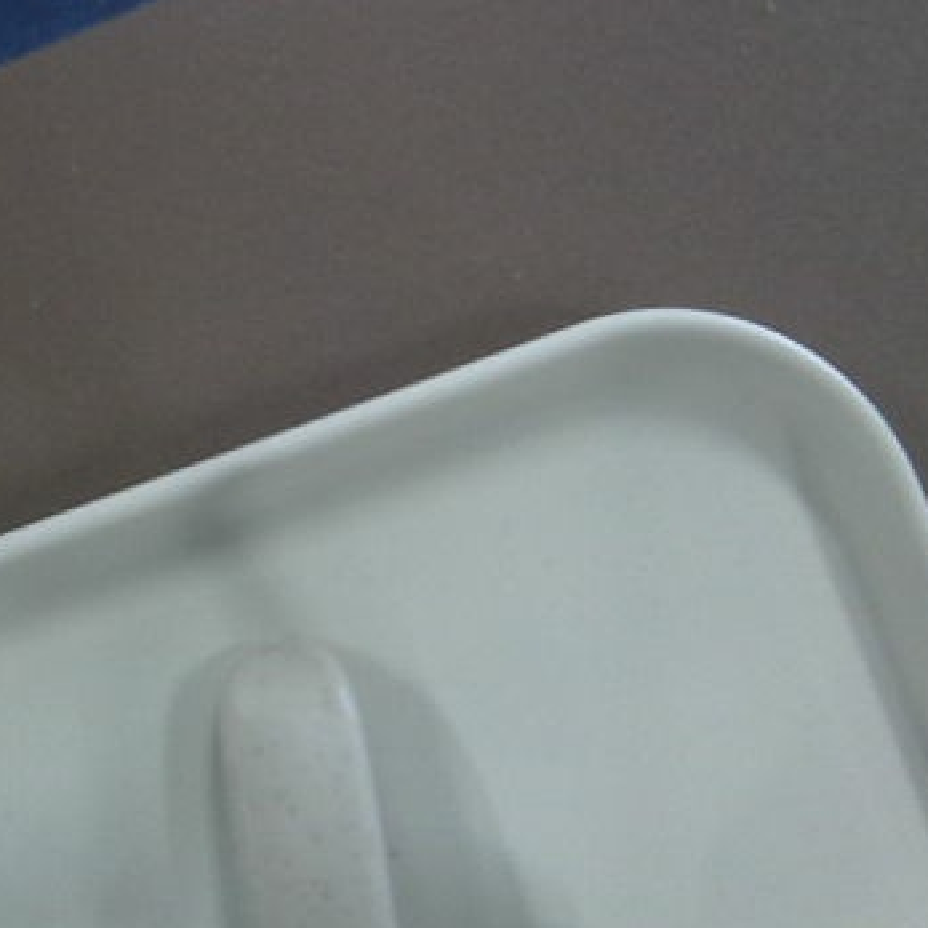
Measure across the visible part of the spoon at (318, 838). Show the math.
Physical size ≈ 2.1 cm
Opposite edges: (220, 851), (381, 830)
Size in pixels = √((381 − 220)² + (851 − 830)²) = 162 px
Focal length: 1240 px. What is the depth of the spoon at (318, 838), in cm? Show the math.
Depth = focal length × physical size / size in pixels = 1240 × 2.1 / 162 = 16.1 cm
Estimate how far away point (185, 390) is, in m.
0.17
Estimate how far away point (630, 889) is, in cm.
16.2
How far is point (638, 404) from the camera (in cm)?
16.6
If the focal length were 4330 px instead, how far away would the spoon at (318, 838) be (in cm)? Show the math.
Depth = focal length × physical size / size in pixels = 4330 × 2.1 / 162 = 56.1 cm
